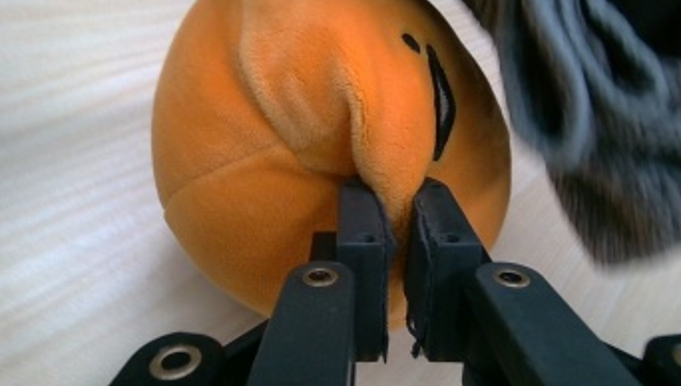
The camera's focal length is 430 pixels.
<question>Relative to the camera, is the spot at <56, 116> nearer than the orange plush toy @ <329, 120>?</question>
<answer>No.</answer>
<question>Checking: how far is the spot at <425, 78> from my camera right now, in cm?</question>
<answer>9.3 centimetres.</answer>
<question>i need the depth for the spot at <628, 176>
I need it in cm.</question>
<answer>10.5 centimetres.</answer>
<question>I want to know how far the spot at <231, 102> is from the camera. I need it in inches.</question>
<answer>3.7 inches.</answer>
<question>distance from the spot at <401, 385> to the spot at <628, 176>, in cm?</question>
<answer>11.6 centimetres.</answer>
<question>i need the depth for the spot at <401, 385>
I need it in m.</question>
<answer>0.173 metres.</answer>
